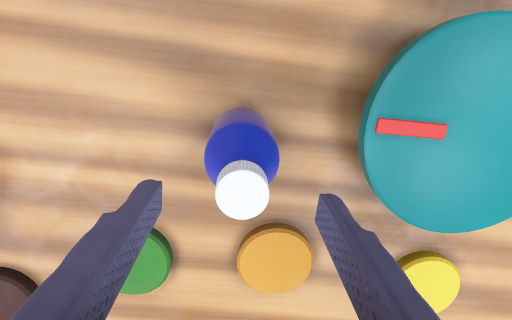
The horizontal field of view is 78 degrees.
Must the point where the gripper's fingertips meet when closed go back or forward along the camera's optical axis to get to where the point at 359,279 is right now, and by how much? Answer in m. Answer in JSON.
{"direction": "back", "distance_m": 0.058}

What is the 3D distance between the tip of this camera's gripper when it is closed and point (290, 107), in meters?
0.136

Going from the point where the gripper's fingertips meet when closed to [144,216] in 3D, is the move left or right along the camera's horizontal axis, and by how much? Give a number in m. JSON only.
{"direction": "left", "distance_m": 0.038}

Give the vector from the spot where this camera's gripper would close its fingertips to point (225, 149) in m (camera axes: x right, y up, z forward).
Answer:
(-0.011, 0.028, 0.025)

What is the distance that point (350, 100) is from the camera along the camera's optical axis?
0.278 m

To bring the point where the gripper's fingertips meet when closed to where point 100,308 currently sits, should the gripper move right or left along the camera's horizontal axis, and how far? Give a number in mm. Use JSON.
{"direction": "left", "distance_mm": 36}

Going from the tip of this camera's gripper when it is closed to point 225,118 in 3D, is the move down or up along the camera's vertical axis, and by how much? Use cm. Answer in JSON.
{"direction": "up", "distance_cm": 5.3}

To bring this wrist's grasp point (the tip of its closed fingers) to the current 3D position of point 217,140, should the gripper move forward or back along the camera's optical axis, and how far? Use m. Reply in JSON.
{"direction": "forward", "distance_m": 0.035}

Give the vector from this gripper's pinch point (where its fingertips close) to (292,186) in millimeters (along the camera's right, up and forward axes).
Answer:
(43, -3, 134)

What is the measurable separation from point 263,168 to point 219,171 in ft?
0.086

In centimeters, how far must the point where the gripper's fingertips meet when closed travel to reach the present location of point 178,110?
13.9

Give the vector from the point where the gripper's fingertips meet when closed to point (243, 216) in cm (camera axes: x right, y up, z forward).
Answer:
(0.1, -0.7, -0.3)

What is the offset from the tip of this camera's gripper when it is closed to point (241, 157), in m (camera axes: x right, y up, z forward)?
(-0.001, 0.023, 0.016)

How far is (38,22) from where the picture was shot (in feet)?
0.814

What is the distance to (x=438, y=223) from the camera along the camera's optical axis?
273mm

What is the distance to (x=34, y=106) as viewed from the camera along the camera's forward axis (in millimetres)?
267

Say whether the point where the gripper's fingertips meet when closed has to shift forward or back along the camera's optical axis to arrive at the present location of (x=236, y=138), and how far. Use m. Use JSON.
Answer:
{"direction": "forward", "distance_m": 0.029}

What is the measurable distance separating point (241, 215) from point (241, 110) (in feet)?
0.373

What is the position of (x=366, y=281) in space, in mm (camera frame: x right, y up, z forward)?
(36, -40, 104)

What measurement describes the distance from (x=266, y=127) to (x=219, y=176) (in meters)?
0.074
